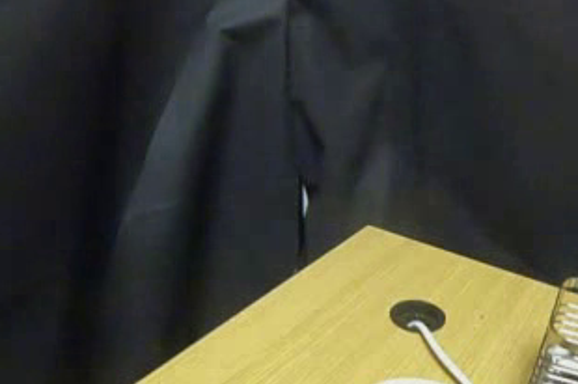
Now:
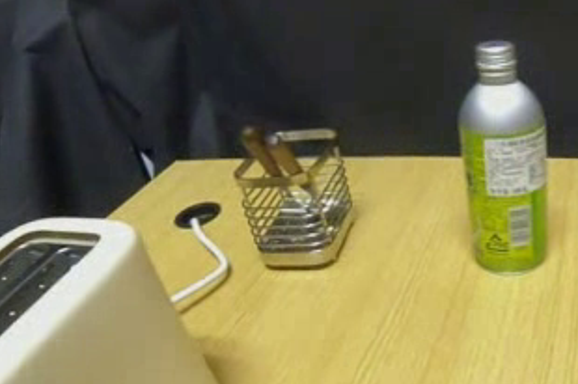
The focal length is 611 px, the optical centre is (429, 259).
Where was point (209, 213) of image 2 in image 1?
[433, 318]
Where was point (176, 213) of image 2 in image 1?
[389, 304]
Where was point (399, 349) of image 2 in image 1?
out of view
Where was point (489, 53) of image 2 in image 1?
out of view
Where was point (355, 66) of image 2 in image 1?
out of view
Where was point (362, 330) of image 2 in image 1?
out of view
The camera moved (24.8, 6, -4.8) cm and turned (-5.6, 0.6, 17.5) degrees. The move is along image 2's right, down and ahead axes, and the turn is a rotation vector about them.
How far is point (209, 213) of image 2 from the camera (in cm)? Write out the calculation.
Same point in image 1: (433, 318)
Lens distortion: too large to triangulate
Depth by eye ≈ 62.9 cm
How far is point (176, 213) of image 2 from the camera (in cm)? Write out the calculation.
Same point in image 1: (389, 304)
Lens distortion: too large to triangulate
Depth by eye ≈ 63.9 cm
